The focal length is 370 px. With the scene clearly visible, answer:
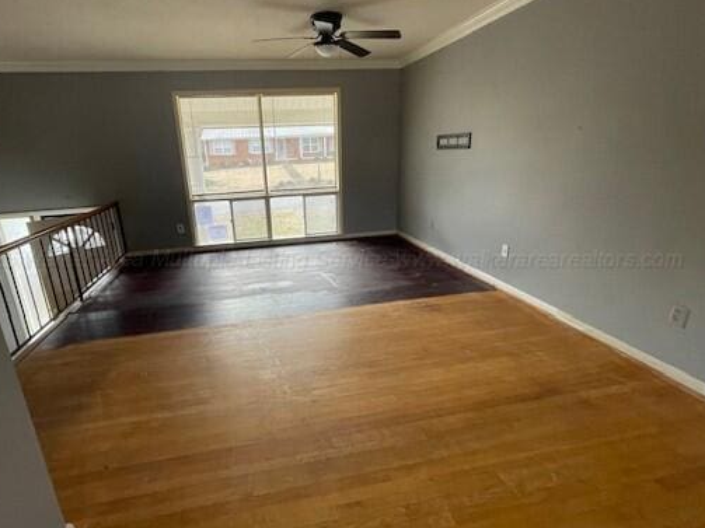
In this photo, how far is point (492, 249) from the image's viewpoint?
387 cm

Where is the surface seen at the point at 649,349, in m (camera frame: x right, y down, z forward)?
(1.83, 0.53, 2.53)

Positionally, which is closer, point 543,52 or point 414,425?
point 414,425

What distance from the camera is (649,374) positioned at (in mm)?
2443

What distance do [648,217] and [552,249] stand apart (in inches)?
29.8

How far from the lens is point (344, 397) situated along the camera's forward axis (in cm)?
216

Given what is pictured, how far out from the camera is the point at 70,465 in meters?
1.64

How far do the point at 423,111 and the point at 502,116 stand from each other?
5.06 feet

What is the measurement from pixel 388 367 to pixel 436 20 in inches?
128

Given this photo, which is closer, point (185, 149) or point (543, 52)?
point (543, 52)

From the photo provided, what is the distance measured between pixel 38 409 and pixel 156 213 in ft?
11.3

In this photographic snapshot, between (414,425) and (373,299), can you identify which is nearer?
(414,425)

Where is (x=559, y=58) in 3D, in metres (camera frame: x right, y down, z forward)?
(1.49, -1.50, 2.87)

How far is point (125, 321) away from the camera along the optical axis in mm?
3045

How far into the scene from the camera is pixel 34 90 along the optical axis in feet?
13.4

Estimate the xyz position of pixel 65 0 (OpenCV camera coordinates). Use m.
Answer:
(-2.10, -1.92, 2.49)

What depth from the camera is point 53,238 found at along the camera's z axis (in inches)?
144

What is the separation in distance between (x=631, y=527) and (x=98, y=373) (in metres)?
2.85

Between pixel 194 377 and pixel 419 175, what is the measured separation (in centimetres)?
394

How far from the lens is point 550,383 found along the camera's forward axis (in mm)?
2342

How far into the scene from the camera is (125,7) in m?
2.69

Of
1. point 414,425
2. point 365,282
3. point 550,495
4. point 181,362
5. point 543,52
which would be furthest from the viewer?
point 365,282

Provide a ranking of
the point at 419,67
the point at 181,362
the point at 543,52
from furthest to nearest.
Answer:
the point at 419,67 > the point at 543,52 > the point at 181,362
